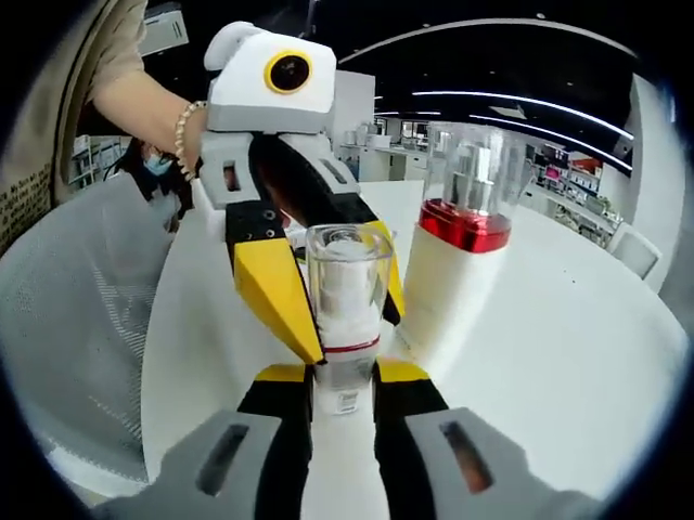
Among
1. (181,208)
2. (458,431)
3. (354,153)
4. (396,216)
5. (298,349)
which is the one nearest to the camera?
(458,431)

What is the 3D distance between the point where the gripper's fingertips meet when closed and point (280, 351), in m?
0.080

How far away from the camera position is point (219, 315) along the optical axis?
0.660ft

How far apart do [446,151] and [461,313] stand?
7.5 centimetres

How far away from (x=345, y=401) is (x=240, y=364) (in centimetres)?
10.4

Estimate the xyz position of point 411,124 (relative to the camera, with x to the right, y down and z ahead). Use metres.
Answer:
(1.708, -3.449, 4.872)

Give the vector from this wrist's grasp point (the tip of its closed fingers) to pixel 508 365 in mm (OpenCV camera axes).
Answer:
(136, 40, 21)

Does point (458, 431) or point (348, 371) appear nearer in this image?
point (458, 431)

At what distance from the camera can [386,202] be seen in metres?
0.567

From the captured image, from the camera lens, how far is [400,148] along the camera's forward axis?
137.86 inches

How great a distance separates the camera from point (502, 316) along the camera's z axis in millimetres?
204

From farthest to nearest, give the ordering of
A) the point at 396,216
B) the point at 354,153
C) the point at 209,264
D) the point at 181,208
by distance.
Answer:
the point at 354,153 → the point at 181,208 → the point at 396,216 → the point at 209,264

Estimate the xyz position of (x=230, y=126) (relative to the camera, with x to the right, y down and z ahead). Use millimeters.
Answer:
(-64, -75, 100)

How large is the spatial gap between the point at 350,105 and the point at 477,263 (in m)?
5.023

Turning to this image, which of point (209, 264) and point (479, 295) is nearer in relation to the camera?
point (479, 295)

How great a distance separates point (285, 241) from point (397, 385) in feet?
0.238

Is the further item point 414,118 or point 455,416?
point 414,118

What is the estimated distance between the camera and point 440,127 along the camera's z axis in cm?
8.7

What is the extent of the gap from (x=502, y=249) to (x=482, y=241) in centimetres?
1.8

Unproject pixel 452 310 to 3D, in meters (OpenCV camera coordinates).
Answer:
(0.049, 0.023, 0.092)

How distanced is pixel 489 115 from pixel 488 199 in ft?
21.466

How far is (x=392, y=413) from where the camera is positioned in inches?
2.55

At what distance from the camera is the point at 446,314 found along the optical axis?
95 millimetres

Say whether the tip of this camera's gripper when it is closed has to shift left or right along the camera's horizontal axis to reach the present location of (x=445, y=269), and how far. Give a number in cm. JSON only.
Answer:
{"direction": "right", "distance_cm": 3.1}

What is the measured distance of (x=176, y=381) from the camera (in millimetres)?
127

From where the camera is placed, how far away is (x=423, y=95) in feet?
14.652

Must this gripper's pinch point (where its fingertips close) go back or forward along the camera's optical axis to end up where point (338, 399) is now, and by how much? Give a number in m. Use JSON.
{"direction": "back", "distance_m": 0.033}
